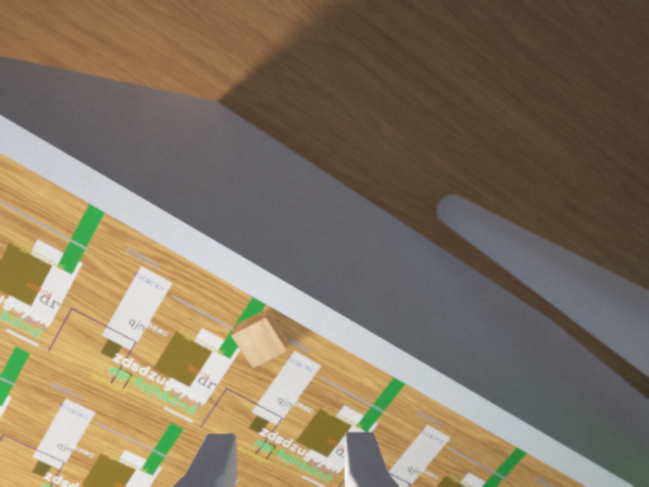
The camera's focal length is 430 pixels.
**Question:** Give me the depth of pixel (512, 263).
**Answer:** About 31.8 inches.

**Question:** Tell me if pixel (546, 116) is nearer to the camera than 90 inches.
**Answer:** Yes.

**Question:** Depth to the block at (260, 337), please.
**Answer:** About 16.7 inches.

